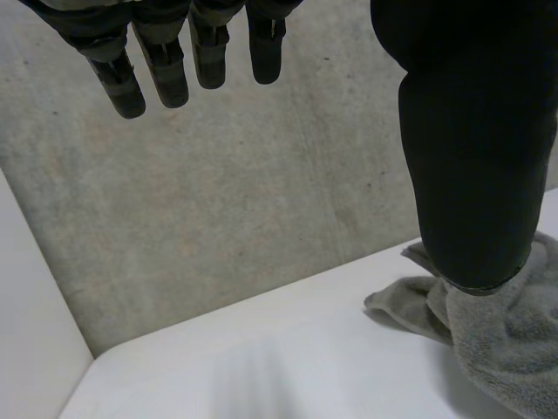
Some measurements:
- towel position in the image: [510, 350]
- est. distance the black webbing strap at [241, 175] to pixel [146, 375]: Black webbing strap not visible
